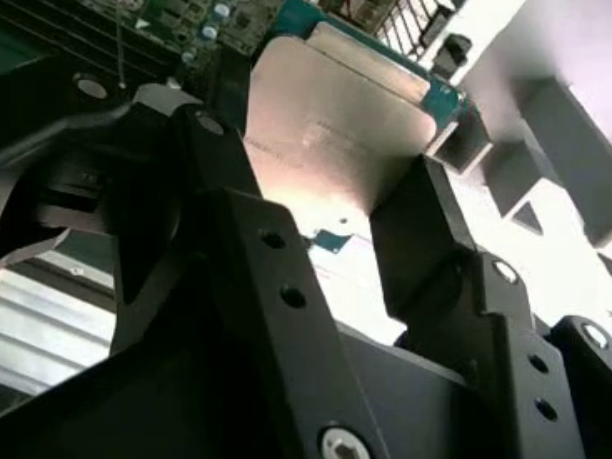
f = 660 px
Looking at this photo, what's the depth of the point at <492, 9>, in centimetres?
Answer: 21.1 cm
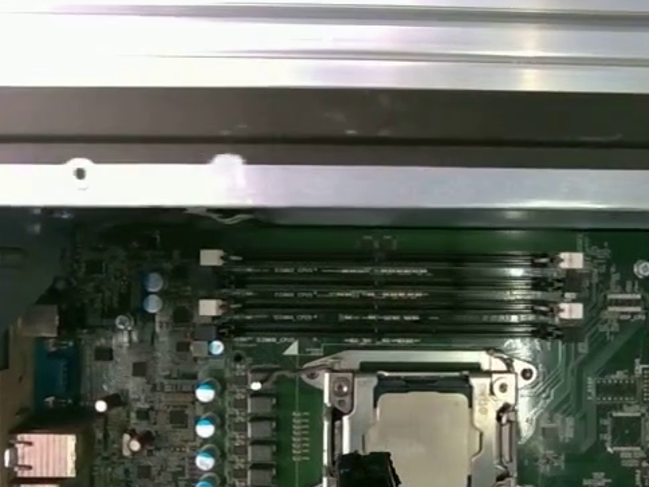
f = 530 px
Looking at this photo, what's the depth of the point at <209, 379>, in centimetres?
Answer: 22.9 cm
